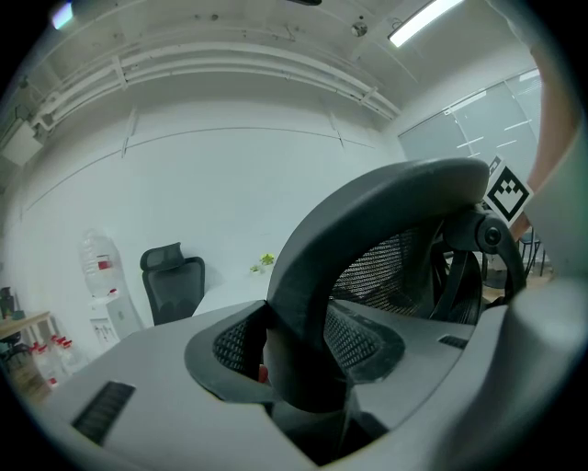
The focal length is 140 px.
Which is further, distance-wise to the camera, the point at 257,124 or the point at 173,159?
the point at 257,124

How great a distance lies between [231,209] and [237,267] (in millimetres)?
496

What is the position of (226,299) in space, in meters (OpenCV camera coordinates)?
(-0.393, 0.381, 0.706)

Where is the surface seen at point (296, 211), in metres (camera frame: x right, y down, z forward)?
(0.010, -0.217, 1.369)

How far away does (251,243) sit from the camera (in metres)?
1.163

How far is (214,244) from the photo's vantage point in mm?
1046

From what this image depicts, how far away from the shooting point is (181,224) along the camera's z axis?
95.7cm

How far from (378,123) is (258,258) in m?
3.690

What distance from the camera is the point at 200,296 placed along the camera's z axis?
83.1 centimetres

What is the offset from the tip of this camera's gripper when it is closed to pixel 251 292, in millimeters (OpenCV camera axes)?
(-270, 299, 662)

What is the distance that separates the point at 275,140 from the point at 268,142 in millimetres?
85

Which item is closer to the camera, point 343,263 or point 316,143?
point 343,263

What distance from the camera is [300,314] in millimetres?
94

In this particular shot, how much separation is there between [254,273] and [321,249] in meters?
1.110

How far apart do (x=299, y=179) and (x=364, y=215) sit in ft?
4.800

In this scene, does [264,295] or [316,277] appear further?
[264,295]

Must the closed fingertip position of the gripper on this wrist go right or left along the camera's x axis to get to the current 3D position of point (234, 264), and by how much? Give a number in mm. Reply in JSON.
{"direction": "left", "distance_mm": 511}

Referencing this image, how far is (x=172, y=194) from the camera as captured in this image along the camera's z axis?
939mm

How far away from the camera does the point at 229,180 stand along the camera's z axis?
1144 millimetres

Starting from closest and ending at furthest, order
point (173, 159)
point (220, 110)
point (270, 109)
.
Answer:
point (173, 159), point (220, 110), point (270, 109)

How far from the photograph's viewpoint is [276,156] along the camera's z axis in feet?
4.443

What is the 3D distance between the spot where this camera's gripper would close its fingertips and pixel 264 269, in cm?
105.5

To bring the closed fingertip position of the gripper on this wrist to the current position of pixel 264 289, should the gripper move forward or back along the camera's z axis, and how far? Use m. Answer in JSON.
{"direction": "forward", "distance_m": 0.677}

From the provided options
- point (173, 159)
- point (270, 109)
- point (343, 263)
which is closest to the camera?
point (343, 263)

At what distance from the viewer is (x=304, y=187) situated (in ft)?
4.730

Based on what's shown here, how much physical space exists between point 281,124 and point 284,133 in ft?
0.520

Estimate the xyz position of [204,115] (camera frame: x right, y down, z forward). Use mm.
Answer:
(-997, -1290, 1095)
